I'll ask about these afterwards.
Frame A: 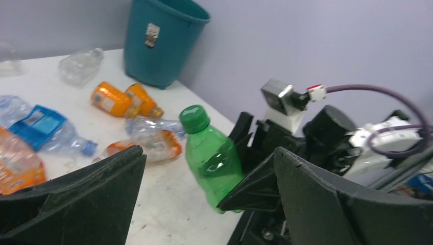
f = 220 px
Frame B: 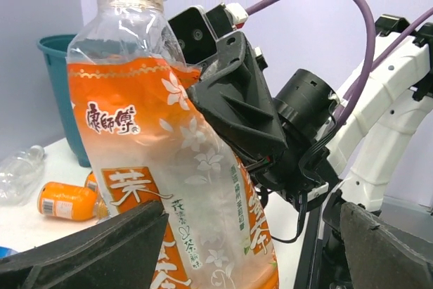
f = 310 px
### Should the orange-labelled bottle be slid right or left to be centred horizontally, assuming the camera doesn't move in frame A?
Right

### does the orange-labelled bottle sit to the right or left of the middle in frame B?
Left

